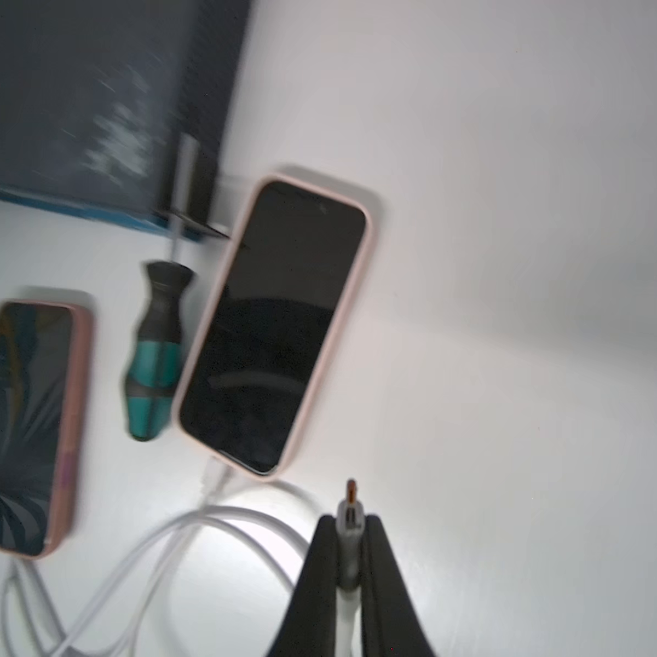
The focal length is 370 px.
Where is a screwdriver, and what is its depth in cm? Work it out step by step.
Pixel: (153, 375)
Endpoints: (141, 441), (194, 139)
Size in pixels = √((194 − 141)² + (441 − 139)²) = 307 px
True size ≈ 15.6 cm
Depth = focal length × true size ÷ size in pixels = 370 × 15.6 ÷ 307 = 18.8 cm
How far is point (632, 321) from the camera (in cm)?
17.3
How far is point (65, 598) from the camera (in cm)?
23.9
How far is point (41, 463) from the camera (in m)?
0.234
